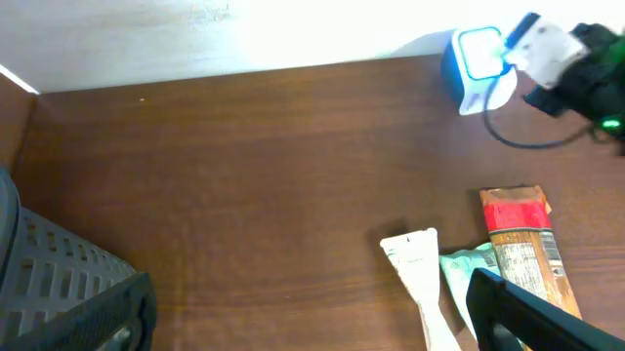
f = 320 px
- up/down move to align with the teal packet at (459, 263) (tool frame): 0.226 m down
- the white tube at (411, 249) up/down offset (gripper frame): 0.210 m down
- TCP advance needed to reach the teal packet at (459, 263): 0.265 m
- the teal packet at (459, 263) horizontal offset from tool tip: 0.199 m to the right
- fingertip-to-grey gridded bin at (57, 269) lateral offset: 0.224 m to the left
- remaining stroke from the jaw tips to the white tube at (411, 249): 0.277 m
